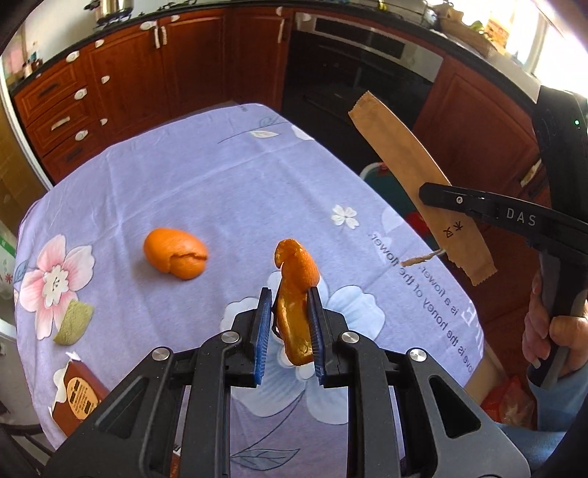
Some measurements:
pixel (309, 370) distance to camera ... 184 millimetres
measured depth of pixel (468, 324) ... 219 millimetres
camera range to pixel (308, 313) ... 101 millimetres
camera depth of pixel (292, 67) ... 754 millimetres
